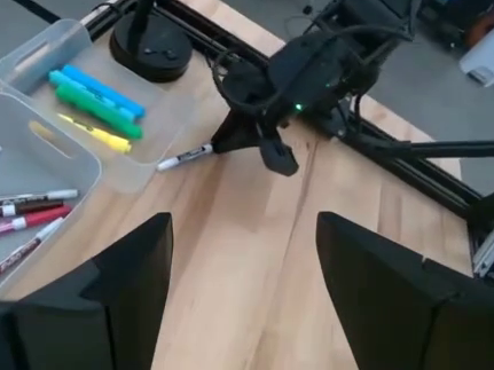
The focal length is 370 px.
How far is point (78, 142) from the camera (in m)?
0.366
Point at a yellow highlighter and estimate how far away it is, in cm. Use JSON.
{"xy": [115, 141], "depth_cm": 45.8}
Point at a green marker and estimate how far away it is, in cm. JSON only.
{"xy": [69, 94], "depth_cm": 46.7}
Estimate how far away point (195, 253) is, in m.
0.439
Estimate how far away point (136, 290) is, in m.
0.072
